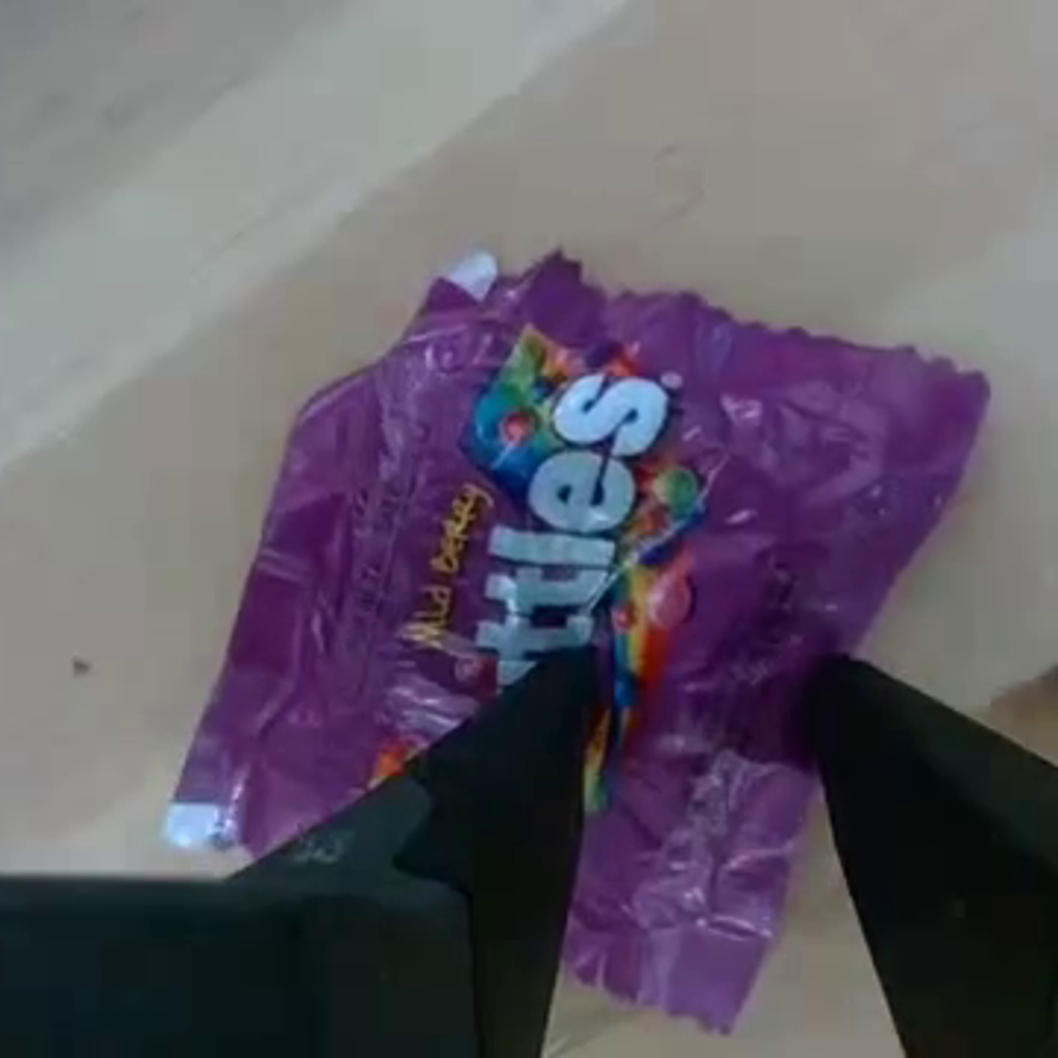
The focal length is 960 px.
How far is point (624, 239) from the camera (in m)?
0.114
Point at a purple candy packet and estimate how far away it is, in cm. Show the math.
Position in the image: (630, 474)
Edge pixels: (271, 501), (801, 685)
Span in the image = sqrt((801 - 271)^2 + (685 - 501)^2) = 561 px
Physical span ≈ 6.7 cm
Depth = focal length * physical span / span in the image = 960 * 6.7 / 561 = 11.5 cm
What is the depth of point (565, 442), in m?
0.106
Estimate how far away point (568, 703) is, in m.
0.090
